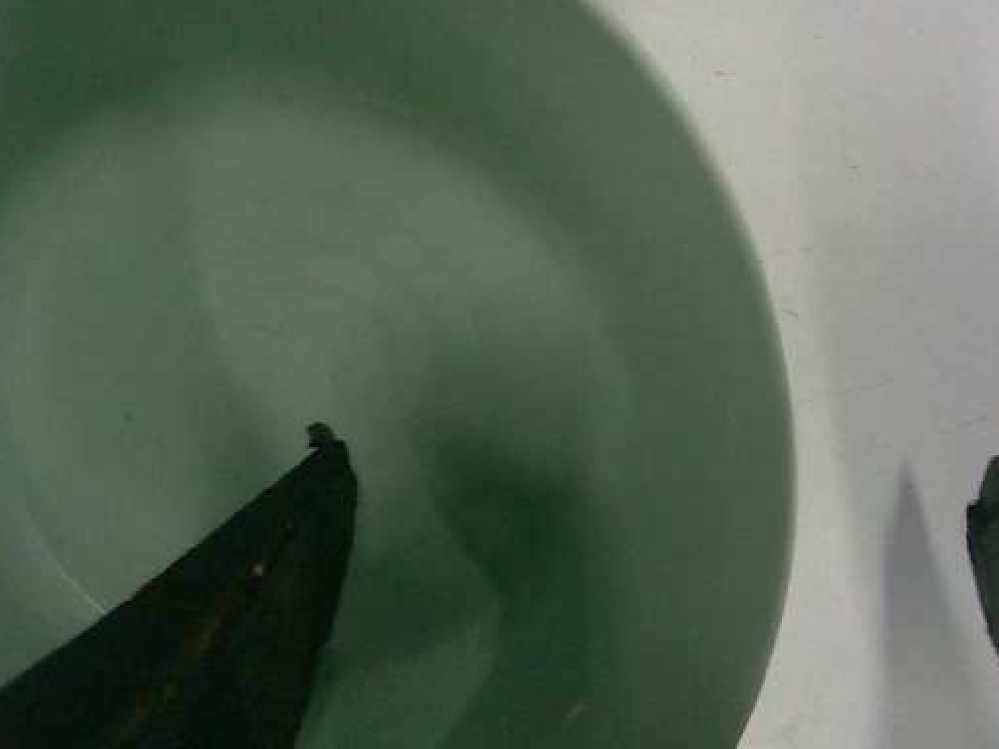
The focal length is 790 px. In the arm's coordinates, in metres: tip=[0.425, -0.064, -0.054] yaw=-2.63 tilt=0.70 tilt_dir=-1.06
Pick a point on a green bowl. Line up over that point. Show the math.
Green bowl: at (343, 239)
Spot straight below the gripper: (663, 470)
Gap right in the image ≈ -0.045 m
Gap up in the image ≈ 0.031 m
Image right, in the arm's axes = (cos(yaw), sin(yaw)) = (cos(-2.63), sin(-2.63)) = (-0.872, -0.490)
Image up, in the arm's axes = (-sin(yaw), cos(yaw)) = (0.490, -0.872)
Move = gap right · image right + gap up · image up = -0.045 · (-0.872, -0.490) + 0.031 · (0.490, -0.872) = (0.054, -0.005) m
New position = tip + move = (0.425, -0.064) + (0.054, -0.005) = (0.479, -0.069) m
Length of the move = √(0.054² + (-0.005)²) = 0.054 m
Lined up before the move (within 0.02 m)? 0.054 ≥ 0.02, so no
